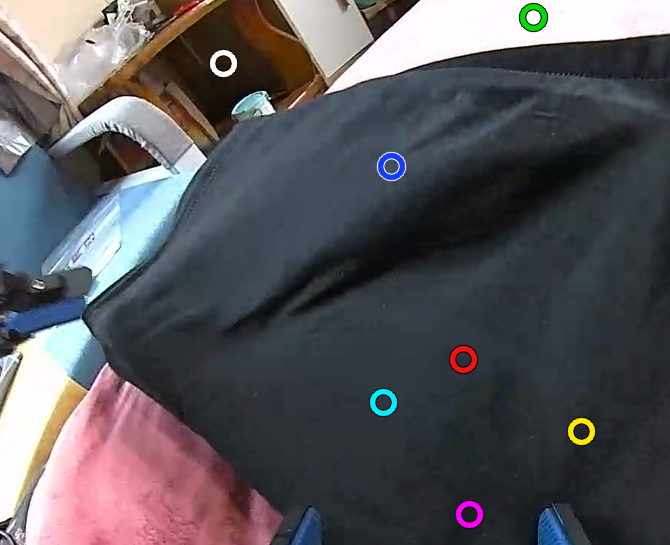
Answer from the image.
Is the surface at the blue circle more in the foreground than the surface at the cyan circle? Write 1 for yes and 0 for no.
0
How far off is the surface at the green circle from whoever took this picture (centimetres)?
29.7 cm
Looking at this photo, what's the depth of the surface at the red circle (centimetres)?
14.5 cm
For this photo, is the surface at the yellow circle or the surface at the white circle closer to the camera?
the surface at the yellow circle
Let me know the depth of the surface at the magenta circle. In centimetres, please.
11.7 cm
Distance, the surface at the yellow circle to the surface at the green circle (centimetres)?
31.2 cm
